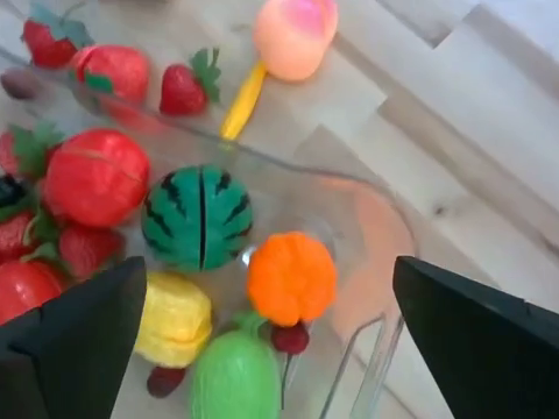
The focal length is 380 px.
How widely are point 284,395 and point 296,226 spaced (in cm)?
10.7

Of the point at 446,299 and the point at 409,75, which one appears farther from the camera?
the point at 409,75

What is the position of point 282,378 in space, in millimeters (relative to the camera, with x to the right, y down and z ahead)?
(1, 106, 239)

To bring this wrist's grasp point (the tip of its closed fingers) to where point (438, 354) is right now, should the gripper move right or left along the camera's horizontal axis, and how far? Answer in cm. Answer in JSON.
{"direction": "right", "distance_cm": 3.6}

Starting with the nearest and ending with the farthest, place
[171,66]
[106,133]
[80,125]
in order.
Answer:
[106,133] → [171,66] → [80,125]

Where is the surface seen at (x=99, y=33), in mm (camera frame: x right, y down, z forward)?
(-129, -126, 259)

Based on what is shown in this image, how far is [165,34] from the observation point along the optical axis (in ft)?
0.848

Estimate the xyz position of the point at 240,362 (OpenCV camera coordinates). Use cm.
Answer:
(-2.1, 8.3, 20.5)

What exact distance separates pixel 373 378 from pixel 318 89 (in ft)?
0.623

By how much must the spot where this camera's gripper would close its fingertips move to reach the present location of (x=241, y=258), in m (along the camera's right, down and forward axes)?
(-0.025, 0.014, 0.133)

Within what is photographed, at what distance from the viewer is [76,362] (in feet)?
0.214

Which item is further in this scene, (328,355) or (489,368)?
(328,355)

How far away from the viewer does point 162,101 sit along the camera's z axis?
23.9cm

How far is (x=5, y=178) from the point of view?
0.229m

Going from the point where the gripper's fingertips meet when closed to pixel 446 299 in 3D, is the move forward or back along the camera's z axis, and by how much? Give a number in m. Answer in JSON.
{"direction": "back", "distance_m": 0.021}

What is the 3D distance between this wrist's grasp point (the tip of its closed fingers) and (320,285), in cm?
10.3

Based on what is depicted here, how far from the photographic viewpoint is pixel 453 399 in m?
0.088

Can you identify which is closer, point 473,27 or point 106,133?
point 106,133

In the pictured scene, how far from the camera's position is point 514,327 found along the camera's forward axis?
71 mm

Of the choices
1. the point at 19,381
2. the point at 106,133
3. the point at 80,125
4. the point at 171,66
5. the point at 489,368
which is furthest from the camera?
the point at 80,125

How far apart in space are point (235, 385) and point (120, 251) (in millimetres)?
110

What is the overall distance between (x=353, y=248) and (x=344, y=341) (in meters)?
0.059

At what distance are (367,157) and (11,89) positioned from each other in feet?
0.814

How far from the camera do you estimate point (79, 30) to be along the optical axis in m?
0.239

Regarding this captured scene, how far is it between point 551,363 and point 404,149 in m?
0.202

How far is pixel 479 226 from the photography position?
0.249 metres

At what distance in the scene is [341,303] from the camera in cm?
24.6
